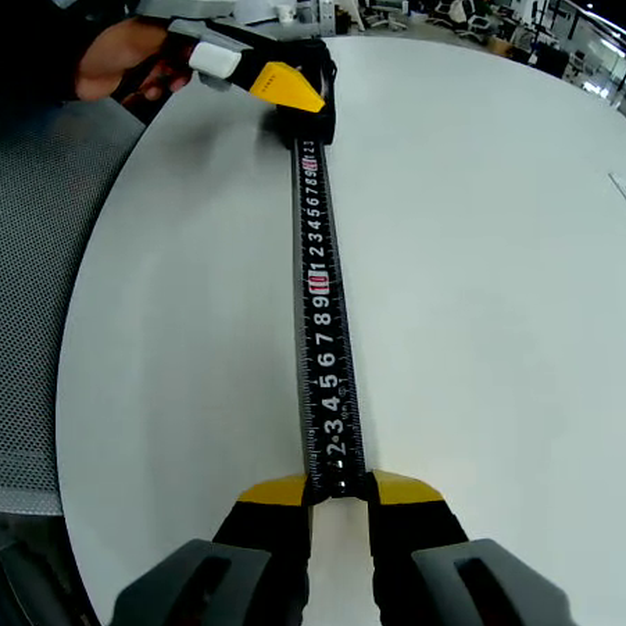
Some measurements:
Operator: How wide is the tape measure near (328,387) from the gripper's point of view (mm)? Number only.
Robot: 22
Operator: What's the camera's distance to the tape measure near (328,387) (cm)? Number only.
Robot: 12.3
